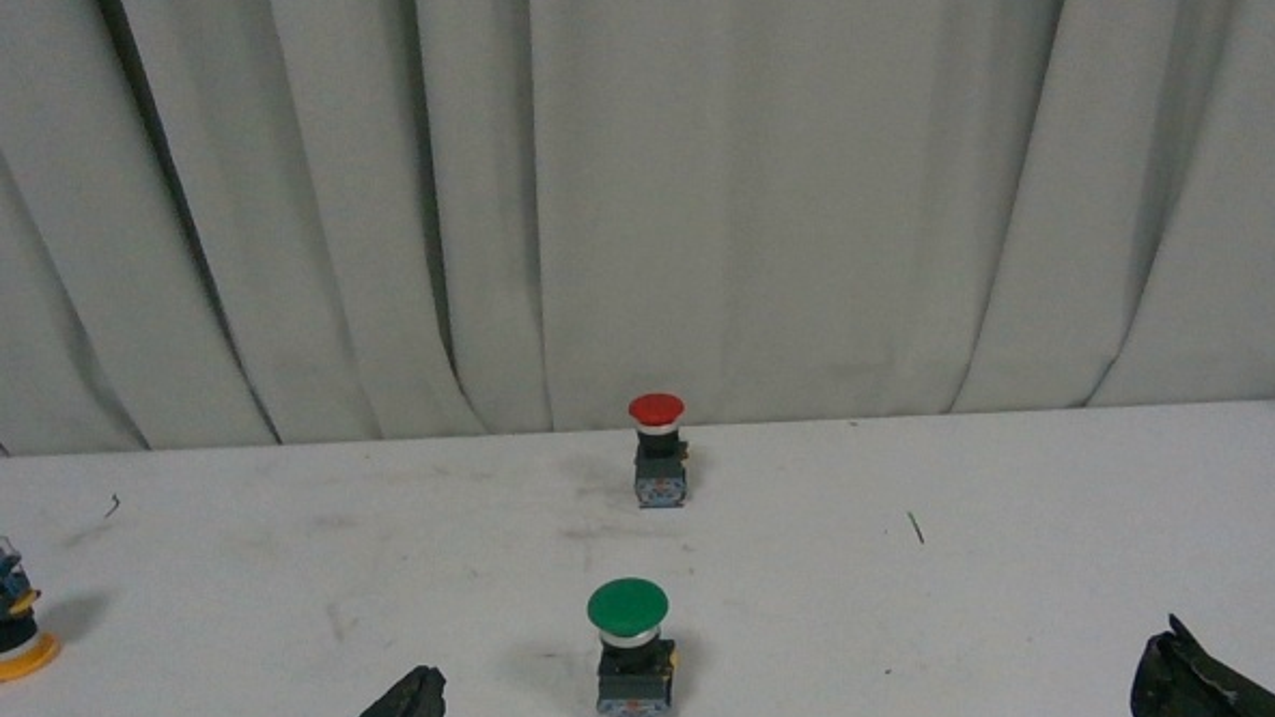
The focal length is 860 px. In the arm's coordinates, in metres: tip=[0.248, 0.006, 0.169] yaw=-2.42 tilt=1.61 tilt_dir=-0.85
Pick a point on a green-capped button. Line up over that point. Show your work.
Green-capped button: pixel (629, 606)
Spot straight below the gripper: below the picture
Error right in the picture ≈ -0.041 m
Error up in the picture ≈ 0.250 m
Picture right, in the arm's axes = (cos(yaw), sin(yaw)) = (cos(-2.42), sin(-2.42)) = (-0.751, -0.661)
Picture up, in the arm's axes = (-sin(yaw), cos(yaw)) = (0.661, -0.751)
Move = error right * picture right + error up * picture up = -0.041 * (-0.751, -0.661) + 0.250 * (0.661, -0.751) = (0.196, -0.161) m
Goal = tip + move = (0.248, 0.006) + (0.196, -0.161) = (0.444, -0.155) m
Length of the move = sqrt(0.196^2 + (-0.161)^2) = 0.254 m
Already lined up (within 0.02 m)? 0.254 >= 0.02, so no
